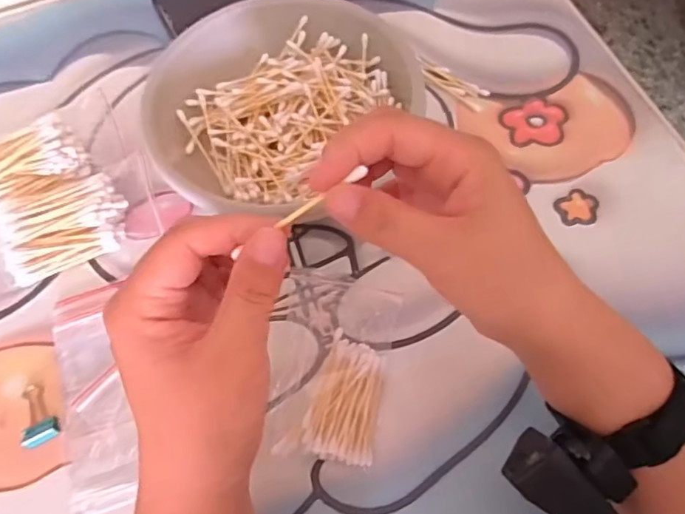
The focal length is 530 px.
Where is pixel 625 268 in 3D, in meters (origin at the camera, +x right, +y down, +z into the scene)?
(0.212, 0.008, 0.367)

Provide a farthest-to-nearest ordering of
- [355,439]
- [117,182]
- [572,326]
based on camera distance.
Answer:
[117,182] → [355,439] → [572,326]

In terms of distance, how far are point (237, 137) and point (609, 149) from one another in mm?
297

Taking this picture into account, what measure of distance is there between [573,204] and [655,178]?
0.239ft

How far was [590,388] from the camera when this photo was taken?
238 mm

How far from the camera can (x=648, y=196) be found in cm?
38.7

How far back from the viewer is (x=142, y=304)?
23.6cm

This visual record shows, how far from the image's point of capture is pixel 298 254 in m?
0.40

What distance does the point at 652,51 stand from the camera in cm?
105.3

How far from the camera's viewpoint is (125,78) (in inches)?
18.59

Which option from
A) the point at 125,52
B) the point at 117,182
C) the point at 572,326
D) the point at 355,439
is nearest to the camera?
the point at 572,326

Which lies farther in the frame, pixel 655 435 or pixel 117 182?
pixel 117 182

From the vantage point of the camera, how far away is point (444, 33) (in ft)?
1.60

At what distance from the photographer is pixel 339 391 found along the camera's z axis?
34.1 cm

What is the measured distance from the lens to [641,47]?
106.5cm

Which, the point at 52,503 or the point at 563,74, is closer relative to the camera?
the point at 52,503

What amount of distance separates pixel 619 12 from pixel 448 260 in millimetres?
1174

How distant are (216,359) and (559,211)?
0.945 feet

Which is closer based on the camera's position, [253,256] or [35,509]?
[253,256]

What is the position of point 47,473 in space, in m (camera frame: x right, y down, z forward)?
(-0.175, 0.134, 0.362)

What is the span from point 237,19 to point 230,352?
30.0 centimetres

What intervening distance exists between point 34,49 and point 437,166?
1.512ft

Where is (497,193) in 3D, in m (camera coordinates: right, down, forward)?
(0.068, -0.028, 0.225)
